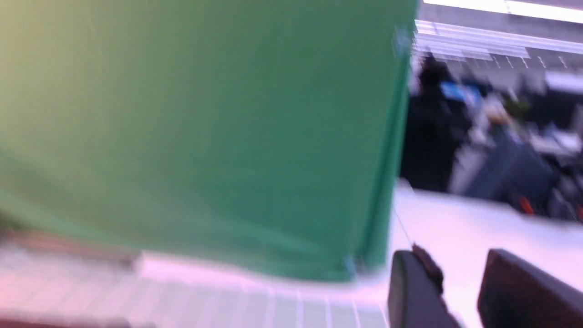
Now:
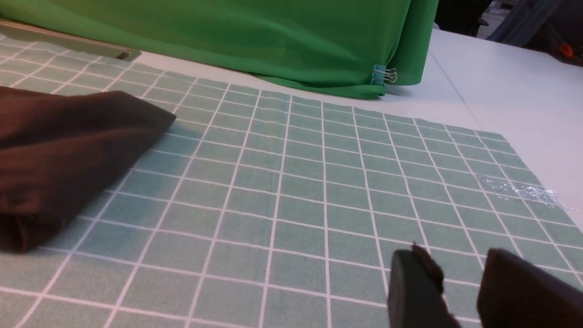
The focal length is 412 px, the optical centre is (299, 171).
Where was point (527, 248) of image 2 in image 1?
out of view
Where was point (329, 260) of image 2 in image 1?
out of view
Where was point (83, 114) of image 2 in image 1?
out of view
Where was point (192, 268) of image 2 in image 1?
out of view
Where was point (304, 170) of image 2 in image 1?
out of view
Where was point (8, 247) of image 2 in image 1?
out of view
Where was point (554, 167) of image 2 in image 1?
out of view
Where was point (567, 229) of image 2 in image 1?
out of view
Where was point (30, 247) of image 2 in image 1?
out of view
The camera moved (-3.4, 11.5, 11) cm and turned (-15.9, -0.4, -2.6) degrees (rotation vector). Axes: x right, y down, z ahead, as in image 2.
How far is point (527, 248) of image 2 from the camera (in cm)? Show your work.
Same point in image 1: out of view, so can't triangulate
Estimated depth: about 40.9 cm
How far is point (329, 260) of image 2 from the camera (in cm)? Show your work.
Same point in image 1: out of view, so can't triangulate
Estimated depth: about 34.4 cm
